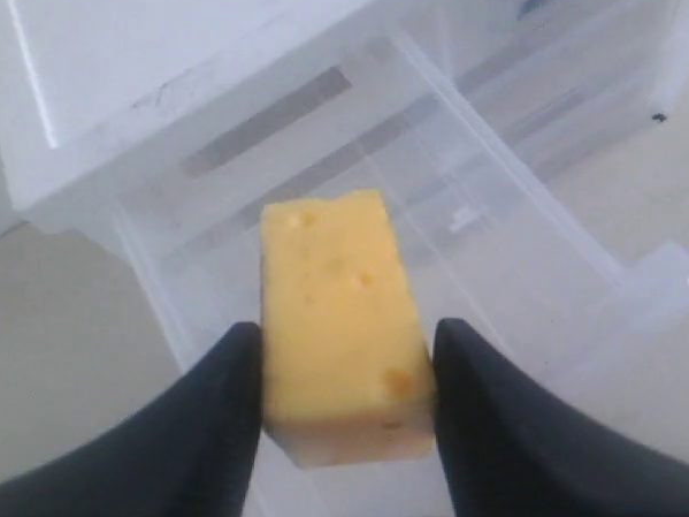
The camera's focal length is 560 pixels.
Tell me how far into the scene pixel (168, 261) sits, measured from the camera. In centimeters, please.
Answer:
29.3
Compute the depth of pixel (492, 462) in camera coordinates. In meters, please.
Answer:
0.076
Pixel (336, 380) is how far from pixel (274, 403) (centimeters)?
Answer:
1.2
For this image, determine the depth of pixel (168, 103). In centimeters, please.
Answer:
20.6
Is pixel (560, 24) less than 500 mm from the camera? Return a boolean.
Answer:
True
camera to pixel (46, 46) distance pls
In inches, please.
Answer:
9.7
